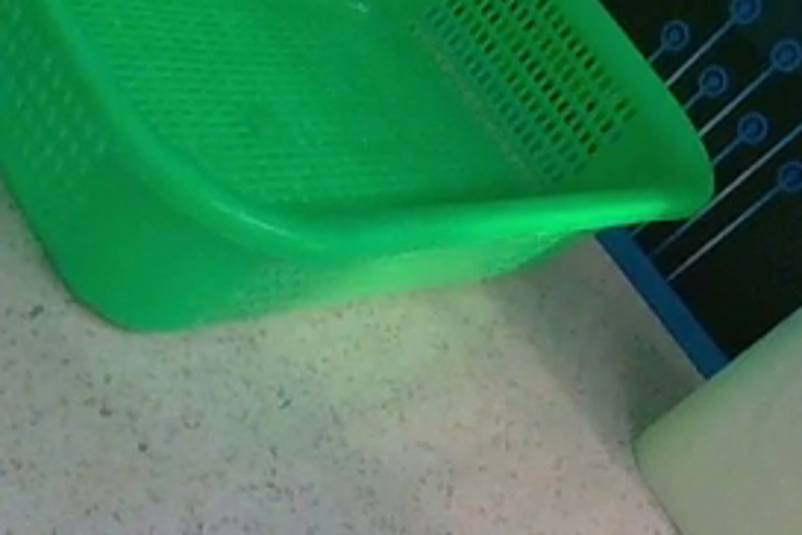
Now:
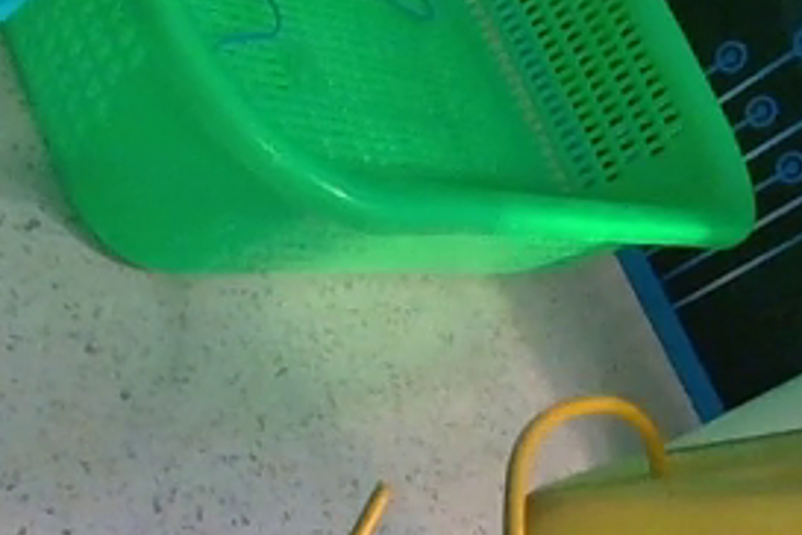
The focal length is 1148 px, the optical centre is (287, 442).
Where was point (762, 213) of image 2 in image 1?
[729, 176]
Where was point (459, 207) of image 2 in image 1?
[410, 226]
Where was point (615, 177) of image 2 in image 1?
[580, 169]
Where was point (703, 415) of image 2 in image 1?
[706, 373]
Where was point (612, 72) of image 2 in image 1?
[559, 72]
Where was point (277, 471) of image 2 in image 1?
[295, 493]
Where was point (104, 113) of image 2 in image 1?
[81, 201]
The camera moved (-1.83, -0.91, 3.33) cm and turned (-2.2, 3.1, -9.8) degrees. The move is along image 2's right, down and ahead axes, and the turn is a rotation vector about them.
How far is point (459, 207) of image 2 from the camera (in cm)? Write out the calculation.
Match in image 1: (410, 226)
Lens distortion: small
Corrected for the turn = (410, 226) rotated by (2.2, -3.1, 9.8) degrees = (387, 200)
Shift in x = 387 - 459 = -72 px
Pixels from centre = 387 - 287 = 100 px
Depth = (focal length * move right - pixels from centre * move ahead) / shift = (1148 * (-1.83) - 100 * 3.33) / (-72) = (-2100.84 - 333) / (-72) = -2433.84 / (-72) = 33.8 cm
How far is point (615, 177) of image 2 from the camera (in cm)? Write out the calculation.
Match in image 1: (580, 169)
Lens distortion: small
Corrected for the turn = (580, 169) rotated by (2.2, -3.1, 9.8) degrees = (563, 175)
Shift in x = 563 - 615 = -52 px
Pixels from centre = 563 - 287 = 276 px
Depth = (focal length * move right - pixels from centre * move ahead) / shift = (1148 * (-1.83) - 276 * 3.33) / (-52) = (-2100.84 - 919.08) / (-52) = -3019.92 / (-52) = 58.1 cm
